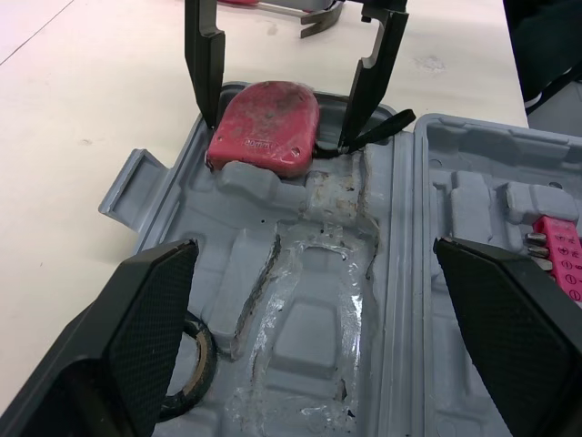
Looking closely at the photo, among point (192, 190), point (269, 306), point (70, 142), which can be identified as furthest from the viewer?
point (70, 142)

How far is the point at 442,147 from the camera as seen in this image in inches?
8.46

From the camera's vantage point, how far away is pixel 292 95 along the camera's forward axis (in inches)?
8.45

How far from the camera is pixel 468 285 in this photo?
0.276 feet

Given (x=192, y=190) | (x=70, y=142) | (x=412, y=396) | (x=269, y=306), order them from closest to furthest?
(x=412, y=396) → (x=269, y=306) → (x=192, y=190) → (x=70, y=142)

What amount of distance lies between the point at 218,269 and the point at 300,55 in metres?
0.199

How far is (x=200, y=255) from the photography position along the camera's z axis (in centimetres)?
17.8

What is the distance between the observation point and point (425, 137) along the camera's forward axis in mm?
205

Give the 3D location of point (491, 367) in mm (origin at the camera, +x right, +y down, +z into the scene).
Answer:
(43, 31, 75)

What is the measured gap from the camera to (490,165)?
20.7 centimetres

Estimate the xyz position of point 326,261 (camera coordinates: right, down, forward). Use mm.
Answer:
(18, 20, 178)

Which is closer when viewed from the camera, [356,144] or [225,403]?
[225,403]

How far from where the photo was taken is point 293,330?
0.160m

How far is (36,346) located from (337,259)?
0.147 meters

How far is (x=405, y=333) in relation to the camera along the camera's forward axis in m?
0.151

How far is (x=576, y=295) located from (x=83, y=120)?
0.305 meters

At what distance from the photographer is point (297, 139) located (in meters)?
0.197

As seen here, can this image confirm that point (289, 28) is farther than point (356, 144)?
Yes

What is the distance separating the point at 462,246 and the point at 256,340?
10.1cm

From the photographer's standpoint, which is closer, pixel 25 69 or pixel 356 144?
pixel 356 144

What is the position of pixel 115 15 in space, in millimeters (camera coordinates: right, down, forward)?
(-160, -191, 327)

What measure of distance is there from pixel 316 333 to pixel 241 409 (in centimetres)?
4.3

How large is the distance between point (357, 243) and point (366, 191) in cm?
2.8
